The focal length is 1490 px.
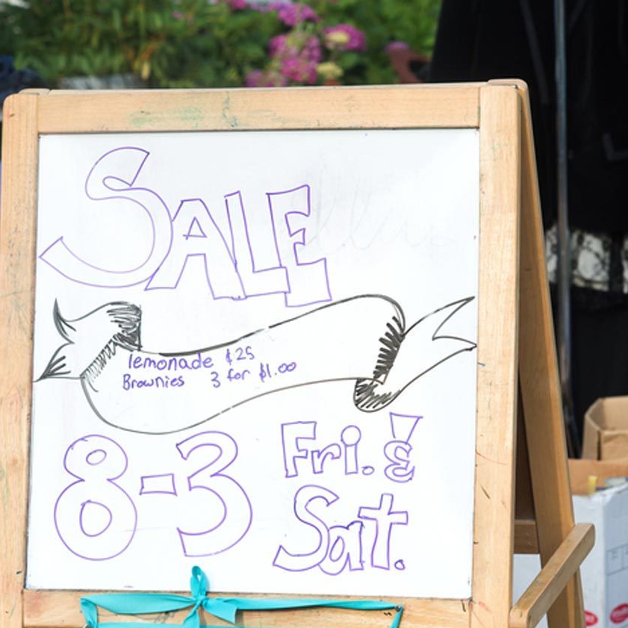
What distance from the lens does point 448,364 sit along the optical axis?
7.48ft

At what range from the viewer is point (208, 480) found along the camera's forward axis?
92.1 inches

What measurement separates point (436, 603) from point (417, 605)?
28mm

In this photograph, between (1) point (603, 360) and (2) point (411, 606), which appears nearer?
(2) point (411, 606)

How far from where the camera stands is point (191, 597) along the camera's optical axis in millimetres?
2291

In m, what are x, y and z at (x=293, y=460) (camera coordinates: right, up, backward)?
(-0.03, -0.23, -2.32)

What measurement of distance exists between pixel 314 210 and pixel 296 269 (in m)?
0.10

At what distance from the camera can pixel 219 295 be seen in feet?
7.80

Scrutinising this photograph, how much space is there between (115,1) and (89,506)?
4.97 metres

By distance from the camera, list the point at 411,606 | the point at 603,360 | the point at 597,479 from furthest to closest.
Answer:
the point at 603,360 > the point at 597,479 > the point at 411,606

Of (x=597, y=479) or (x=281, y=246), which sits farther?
(x=597, y=479)

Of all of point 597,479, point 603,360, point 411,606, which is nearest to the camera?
point 411,606

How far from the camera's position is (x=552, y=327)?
2469 millimetres

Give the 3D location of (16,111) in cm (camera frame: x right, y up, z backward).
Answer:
(-49, 33, -245)

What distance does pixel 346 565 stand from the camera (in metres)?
2.27

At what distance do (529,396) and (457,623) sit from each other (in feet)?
1.54

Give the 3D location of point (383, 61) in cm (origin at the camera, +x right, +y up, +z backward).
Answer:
(36, 130, -772)

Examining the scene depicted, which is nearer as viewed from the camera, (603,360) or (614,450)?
(614,450)

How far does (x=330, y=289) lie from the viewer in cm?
233

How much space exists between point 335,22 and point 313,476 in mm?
5687

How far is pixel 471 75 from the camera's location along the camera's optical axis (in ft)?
16.1

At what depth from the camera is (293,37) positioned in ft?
24.2

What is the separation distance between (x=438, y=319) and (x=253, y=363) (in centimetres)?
30
